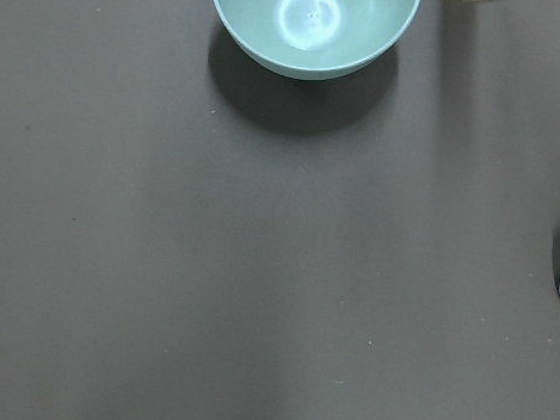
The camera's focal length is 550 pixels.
Checking: how far is the surface at (111, 10) from my camera right now?
=> 40.2 centimetres
Distance from the surface at (75, 76) to the surface at (492, 42)?
=> 30.0 centimetres
What distance separates the surface at (75, 76) from the camera?
=> 39.2 centimetres
How far does the surface at (313, 42) lie from the point of view of this shot?
=> 38.7 centimetres
Report the depth value at the surface at (528, 104).
=> 38.9 centimetres
Say the depth of the surface at (492, 42).
=> 39.8 centimetres
distance from camera to the surface at (424, 375)?
=> 35.7 centimetres
